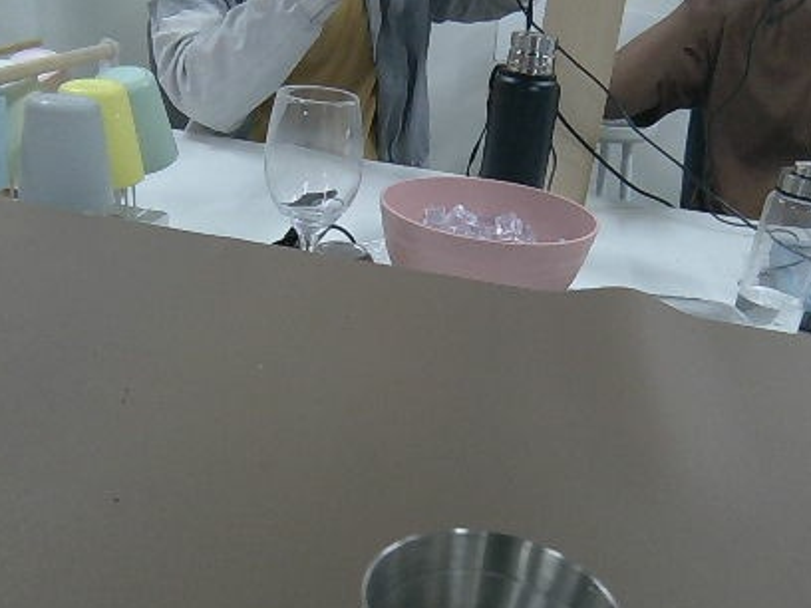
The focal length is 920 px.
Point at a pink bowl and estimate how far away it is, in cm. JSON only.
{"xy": [545, 263], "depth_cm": 75.5}
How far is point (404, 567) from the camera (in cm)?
18.0
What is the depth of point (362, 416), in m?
0.453
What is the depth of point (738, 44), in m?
1.454
